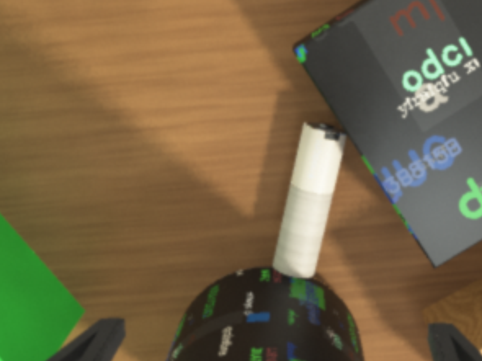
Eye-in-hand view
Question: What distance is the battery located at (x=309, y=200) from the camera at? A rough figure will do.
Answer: The camera is 22 centimeters from the battery located at (x=309, y=200).

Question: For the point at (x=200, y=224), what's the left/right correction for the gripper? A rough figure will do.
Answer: 3 centimeters left, approximately.

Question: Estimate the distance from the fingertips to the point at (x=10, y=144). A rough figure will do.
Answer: Approximately 13 centimeters.

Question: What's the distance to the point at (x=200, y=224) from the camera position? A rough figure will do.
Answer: 24 centimeters from the camera.

